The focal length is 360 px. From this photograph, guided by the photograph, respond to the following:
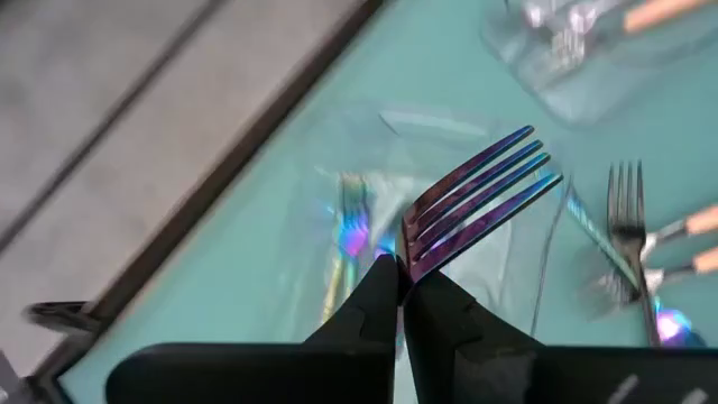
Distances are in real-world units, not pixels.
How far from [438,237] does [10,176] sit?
2.042 metres

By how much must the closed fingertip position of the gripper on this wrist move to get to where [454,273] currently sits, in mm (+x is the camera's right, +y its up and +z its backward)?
(67, -37, -192)

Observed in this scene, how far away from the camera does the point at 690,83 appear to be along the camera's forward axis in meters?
0.299

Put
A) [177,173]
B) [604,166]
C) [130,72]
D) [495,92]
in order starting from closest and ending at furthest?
[604,166] < [495,92] < [177,173] < [130,72]

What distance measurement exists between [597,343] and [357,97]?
0.959 feet

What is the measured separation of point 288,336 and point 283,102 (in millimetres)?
223

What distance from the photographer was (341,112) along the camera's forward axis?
1.177ft

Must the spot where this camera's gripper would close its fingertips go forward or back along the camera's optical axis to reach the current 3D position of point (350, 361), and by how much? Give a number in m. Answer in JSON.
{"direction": "back", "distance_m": 0.075}

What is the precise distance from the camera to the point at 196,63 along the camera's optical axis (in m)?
1.459

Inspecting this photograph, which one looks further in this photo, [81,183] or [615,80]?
[81,183]

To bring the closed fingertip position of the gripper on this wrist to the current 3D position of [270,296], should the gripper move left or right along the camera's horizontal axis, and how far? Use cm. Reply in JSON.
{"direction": "left", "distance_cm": 9.3}

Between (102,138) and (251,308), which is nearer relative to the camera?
(251,308)

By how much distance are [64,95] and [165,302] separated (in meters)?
1.729

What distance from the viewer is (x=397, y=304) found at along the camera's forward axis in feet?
0.241

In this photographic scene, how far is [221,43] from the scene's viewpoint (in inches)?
57.53

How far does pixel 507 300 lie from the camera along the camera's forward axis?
288 millimetres

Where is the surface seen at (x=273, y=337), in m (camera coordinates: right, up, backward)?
(-0.078, -0.115, -0.318)

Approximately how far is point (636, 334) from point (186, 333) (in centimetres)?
37.3

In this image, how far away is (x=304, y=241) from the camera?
33.4 cm

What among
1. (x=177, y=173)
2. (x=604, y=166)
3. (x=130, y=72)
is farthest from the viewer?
(x=130, y=72)

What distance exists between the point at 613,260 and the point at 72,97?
1.984m

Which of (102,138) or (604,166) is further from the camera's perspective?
(102,138)

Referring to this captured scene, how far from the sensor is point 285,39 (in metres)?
1.409

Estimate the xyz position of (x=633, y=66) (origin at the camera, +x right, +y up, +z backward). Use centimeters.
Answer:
(23.4, 12.0, -31.1)

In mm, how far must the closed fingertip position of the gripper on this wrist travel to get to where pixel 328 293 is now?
217

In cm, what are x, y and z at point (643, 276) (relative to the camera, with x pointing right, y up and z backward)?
(21.2, -5.3, -27.2)

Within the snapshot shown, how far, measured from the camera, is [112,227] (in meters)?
1.328
